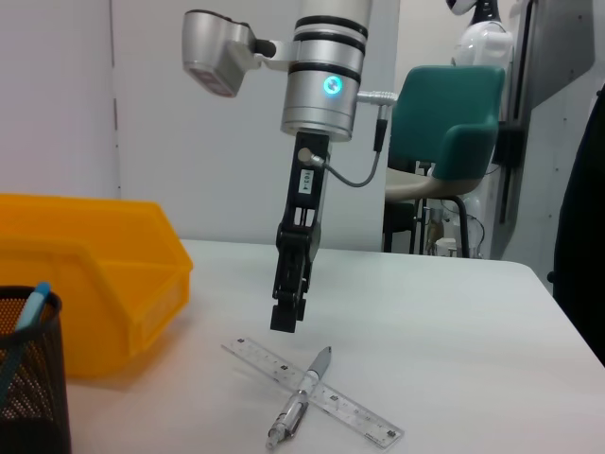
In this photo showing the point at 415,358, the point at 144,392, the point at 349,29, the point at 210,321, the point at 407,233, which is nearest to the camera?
the point at 349,29

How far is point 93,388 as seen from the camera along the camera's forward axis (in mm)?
457

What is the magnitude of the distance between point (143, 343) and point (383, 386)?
0.637ft

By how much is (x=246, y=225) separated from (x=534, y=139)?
138.0 cm

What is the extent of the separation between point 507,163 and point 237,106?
141.9 cm

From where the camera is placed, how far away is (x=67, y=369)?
46.5 cm

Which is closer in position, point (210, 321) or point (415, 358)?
point (415, 358)

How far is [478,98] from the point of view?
62.14 inches

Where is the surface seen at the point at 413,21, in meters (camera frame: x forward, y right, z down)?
(2.273, 0.462, -0.816)

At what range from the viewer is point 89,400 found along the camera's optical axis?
44.0 centimetres

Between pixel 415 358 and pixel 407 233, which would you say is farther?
pixel 407 233

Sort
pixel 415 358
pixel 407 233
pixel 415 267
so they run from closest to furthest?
pixel 415 358 → pixel 415 267 → pixel 407 233

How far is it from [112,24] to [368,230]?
470 millimetres

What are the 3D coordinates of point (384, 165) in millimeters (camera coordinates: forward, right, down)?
(821, 126, -91)

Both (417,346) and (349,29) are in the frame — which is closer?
(349,29)

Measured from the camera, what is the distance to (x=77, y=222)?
559 millimetres

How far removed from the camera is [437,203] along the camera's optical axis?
2461 mm

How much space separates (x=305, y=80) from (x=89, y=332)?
0.823 ft

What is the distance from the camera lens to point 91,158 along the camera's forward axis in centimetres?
79.8

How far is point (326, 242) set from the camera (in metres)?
0.862

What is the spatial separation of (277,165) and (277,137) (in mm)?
40

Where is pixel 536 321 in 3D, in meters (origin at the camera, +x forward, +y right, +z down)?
(0.601, 0.249, 0.095)

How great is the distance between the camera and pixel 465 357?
51.7 cm
